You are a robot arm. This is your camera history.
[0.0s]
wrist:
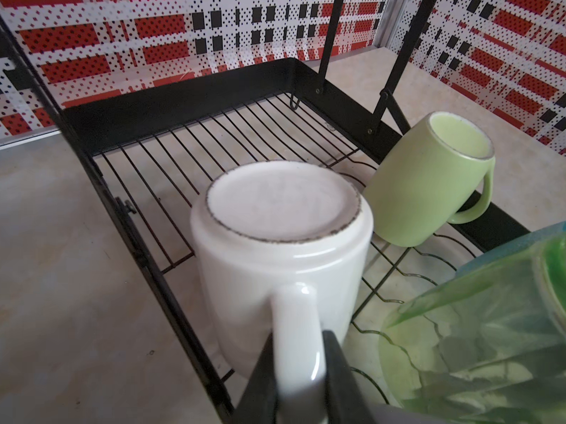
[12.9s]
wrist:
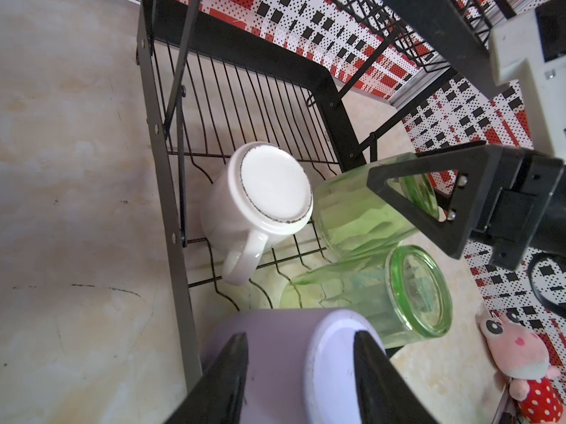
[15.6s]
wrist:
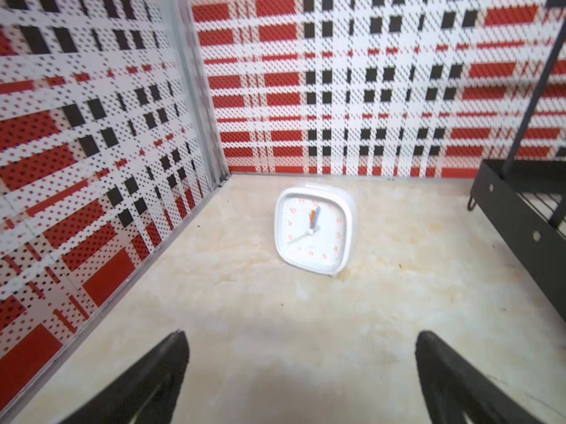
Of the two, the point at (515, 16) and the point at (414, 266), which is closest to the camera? point at (414, 266)
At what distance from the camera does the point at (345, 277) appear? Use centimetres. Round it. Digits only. 27
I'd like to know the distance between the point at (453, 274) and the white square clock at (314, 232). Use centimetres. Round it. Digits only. 17
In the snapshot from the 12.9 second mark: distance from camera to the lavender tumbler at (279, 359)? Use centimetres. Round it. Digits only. 12
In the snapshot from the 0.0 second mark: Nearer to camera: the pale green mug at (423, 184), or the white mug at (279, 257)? white mug
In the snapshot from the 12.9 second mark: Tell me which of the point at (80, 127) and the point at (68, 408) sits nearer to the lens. point at (68, 408)
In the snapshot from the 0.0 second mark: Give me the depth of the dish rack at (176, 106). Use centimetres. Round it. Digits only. 28
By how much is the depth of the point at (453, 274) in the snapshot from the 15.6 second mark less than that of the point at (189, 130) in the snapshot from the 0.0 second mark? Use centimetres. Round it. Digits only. 7
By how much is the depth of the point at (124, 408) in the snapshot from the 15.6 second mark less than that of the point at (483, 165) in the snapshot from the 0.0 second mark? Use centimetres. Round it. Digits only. 10
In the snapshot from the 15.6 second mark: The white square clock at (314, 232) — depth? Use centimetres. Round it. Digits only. 27
